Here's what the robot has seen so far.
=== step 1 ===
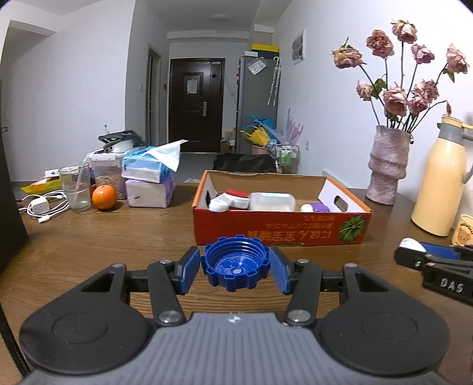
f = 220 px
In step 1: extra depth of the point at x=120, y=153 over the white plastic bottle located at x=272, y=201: 7.8 centimetres
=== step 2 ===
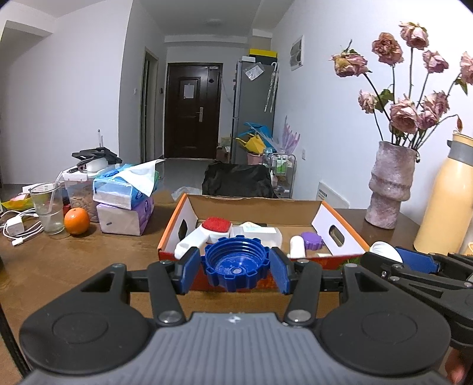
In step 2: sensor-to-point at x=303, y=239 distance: 43.6 centimetres
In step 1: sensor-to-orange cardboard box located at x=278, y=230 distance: 36.2 centimetres
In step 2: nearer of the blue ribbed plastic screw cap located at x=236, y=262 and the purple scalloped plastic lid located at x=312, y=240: the blue ribbed plastic screw cap
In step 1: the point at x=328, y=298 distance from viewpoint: 26.0 centimetres
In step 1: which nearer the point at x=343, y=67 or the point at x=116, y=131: the point at x=343, y=67
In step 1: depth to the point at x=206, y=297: 26.3 centimetres
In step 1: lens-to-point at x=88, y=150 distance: 240.6 centimetres
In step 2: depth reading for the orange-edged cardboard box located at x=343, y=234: 39.3 centimetres
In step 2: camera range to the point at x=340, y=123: 125.5 centimetres
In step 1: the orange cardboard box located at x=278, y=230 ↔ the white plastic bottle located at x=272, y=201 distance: 7.1 centimetres
